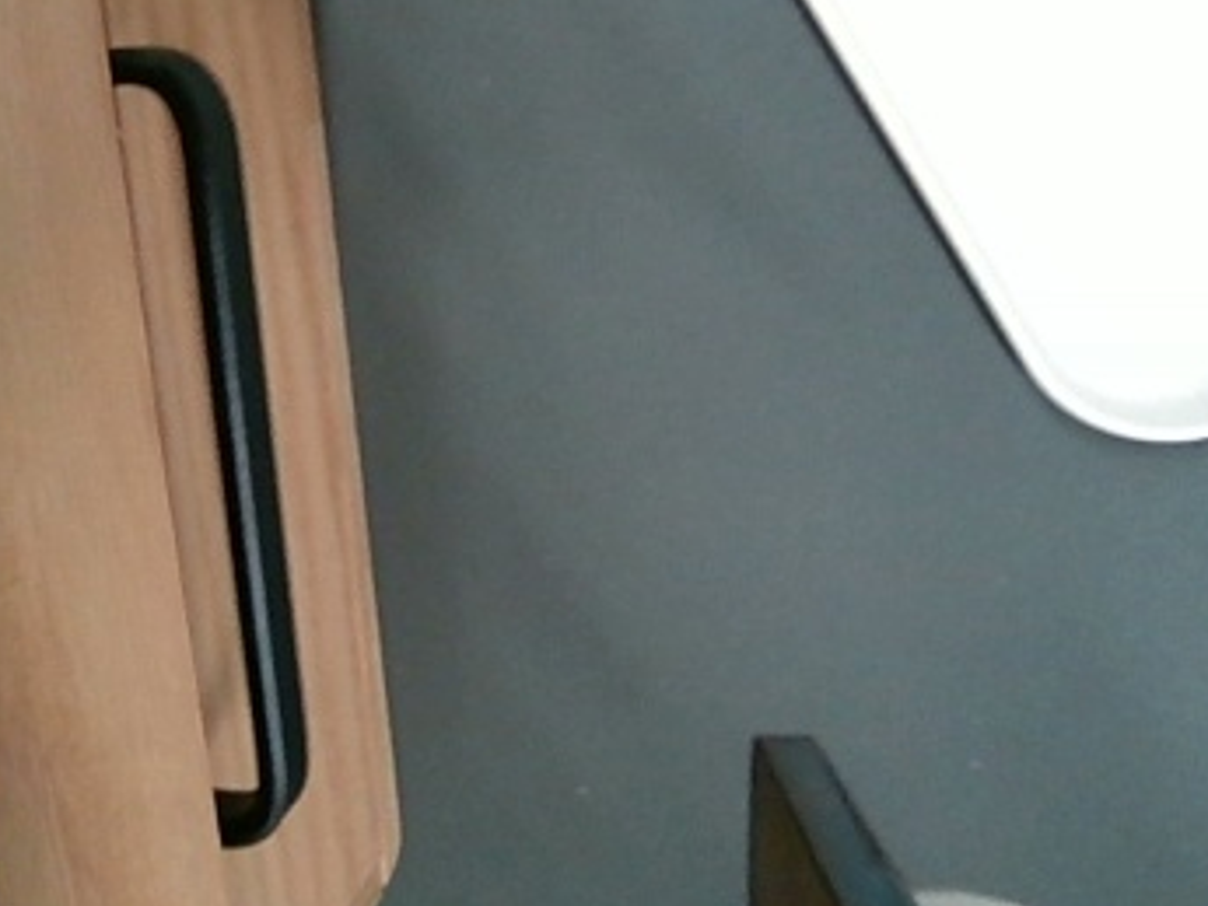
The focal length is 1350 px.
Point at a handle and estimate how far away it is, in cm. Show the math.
Pixel: (176, 75)
Endpoints: (167, 50), (276, 822)
Size in pixels = sqrt((276 - 167)^2 + (822 - 50)^2) = 780 px
Real size: about 16.3 cm
Distance = focal length * real size / size in pixels = 1350 * 16.3 / 780 = 28.2 cm
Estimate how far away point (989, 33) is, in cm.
32.6
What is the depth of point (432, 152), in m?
0.38
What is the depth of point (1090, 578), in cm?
35.2
